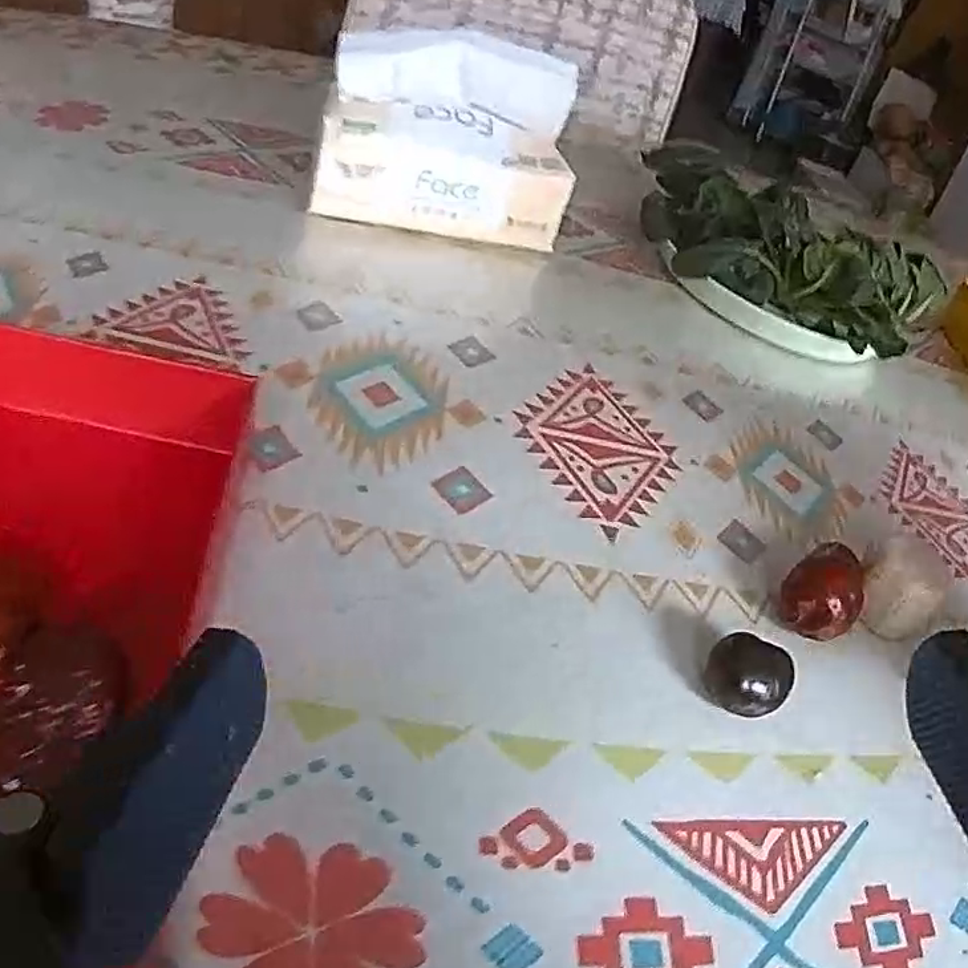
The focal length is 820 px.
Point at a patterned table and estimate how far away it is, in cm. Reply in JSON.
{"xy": [461, 254], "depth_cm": 42.7}
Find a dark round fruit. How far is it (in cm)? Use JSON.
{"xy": [749, 673], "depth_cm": 24.0}
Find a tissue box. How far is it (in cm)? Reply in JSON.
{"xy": [448, 161], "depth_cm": 40.3}
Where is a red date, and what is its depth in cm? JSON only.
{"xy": [822, 590], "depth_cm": 28.0}
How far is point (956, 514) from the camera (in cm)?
39.2
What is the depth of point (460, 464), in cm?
30.1
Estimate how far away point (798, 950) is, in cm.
18.6
